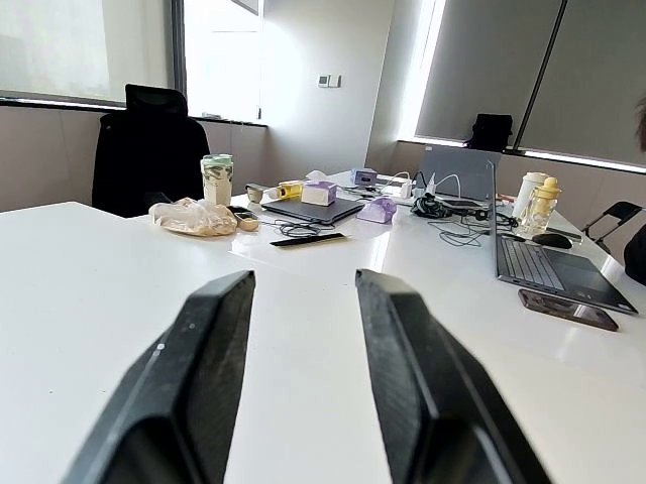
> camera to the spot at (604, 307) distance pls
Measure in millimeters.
It's about 547 millimeters away.
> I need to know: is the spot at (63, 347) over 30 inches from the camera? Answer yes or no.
No
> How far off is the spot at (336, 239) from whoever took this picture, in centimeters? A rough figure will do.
About 75 centimeters.
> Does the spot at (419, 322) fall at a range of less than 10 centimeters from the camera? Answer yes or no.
Yes
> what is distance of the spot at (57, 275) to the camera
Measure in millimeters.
The depth is 457 millimeters.
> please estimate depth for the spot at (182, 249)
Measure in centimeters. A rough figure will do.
That's 60 centimeters.
